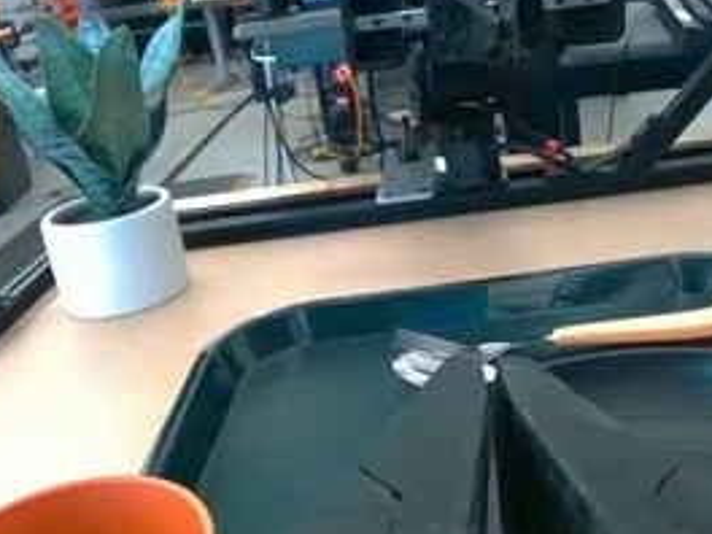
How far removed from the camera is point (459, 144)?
74.6 cm

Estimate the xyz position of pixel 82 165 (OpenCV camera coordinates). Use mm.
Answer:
(-197, -74, 644)

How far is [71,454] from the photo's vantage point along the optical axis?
19.17 inches

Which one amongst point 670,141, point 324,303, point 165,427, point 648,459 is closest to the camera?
point 648,459

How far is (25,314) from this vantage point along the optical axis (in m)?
0.698

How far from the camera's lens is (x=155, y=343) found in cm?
60.2

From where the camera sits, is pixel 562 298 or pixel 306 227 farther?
pixel 306 227

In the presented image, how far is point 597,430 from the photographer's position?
81 mm

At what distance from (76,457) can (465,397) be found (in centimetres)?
43.4

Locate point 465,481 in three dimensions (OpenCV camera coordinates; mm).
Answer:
(9, 17, 71)

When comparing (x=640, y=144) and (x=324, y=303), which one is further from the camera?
(x=640, y=144)

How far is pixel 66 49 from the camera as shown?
589 millimetres

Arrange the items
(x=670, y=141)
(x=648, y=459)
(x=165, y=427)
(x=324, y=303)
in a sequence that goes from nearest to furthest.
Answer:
(x=648, y=459) → (x=165, y=427) → (x=324, y=303) → (x=670, y=141)

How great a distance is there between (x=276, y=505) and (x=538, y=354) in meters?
0.168

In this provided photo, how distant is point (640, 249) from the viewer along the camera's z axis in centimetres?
61.3

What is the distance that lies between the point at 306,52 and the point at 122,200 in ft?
1.846

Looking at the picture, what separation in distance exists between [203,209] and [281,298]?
0.229 m

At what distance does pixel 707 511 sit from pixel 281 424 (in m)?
0.418

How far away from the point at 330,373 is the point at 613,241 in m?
0.248

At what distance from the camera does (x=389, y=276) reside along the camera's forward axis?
25.36 inches

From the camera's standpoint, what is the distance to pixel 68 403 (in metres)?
0.543

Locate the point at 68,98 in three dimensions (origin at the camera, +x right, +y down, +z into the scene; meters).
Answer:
(-0.196, -0.116, 0.608)
